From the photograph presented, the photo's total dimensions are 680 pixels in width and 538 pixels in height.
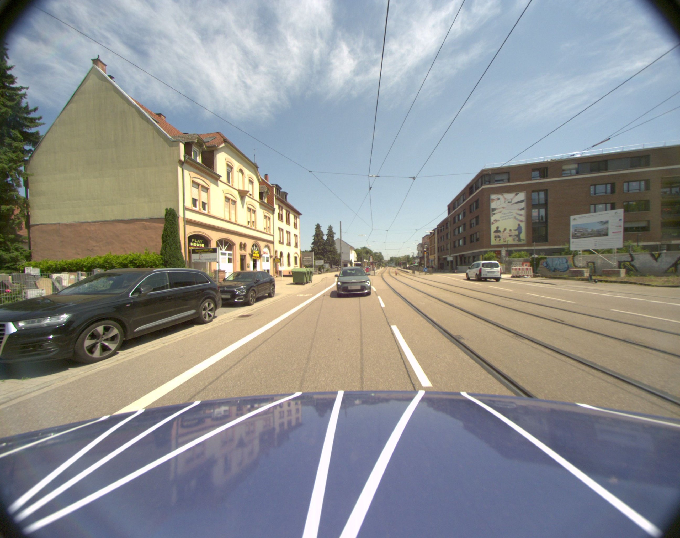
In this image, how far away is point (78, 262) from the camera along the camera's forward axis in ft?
53.0

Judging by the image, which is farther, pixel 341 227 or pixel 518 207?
pixel 341 227

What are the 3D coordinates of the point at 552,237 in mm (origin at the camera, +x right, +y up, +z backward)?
(33118, 5376, -37404)

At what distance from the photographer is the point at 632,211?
34.6 m

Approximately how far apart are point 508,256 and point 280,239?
31.4 meters

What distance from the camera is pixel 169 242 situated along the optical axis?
50.6ft

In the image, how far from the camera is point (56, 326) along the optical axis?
3.88 m

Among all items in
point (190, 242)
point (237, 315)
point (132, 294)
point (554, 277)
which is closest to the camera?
point (132, 294)

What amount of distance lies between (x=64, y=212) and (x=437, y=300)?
86.3 ft

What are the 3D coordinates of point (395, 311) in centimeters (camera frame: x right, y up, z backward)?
(184, -136, -814)

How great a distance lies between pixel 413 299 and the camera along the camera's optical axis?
10.9 meters

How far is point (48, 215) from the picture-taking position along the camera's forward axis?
704 inches

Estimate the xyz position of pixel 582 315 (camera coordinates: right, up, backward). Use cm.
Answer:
(704, -128, -697)

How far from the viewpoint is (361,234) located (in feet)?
181

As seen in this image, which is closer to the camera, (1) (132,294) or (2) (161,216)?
(1) (132,294)

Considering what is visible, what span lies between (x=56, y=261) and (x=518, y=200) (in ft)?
181

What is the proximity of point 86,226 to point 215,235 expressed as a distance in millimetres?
8365

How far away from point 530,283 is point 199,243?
25871 millimetres

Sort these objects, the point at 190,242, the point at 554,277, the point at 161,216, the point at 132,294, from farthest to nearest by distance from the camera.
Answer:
the point at 554,277
the point at 190,242
the point at 161,216
the point at 132,294

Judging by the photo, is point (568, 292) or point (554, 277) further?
point (554, 277)

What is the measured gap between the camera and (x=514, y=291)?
1264 cm

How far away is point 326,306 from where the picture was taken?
10.6 m

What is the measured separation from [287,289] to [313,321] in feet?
37.7
